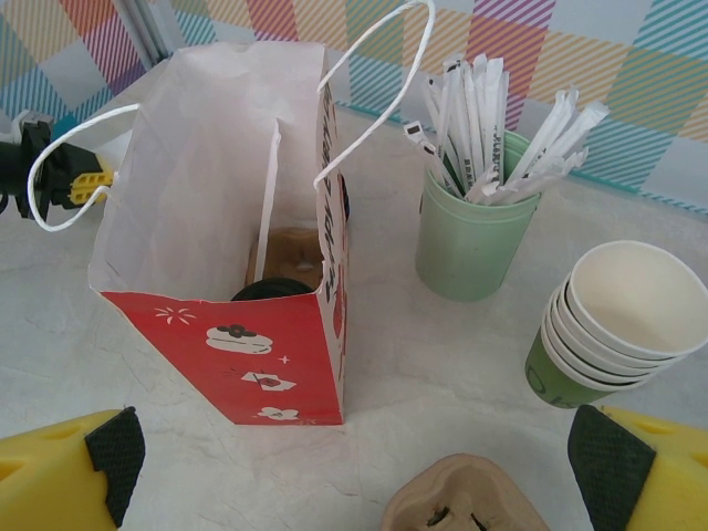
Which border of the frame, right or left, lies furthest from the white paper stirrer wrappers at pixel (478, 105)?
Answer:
Left
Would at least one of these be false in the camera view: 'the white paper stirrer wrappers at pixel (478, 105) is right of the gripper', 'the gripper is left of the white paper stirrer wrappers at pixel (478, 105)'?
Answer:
No
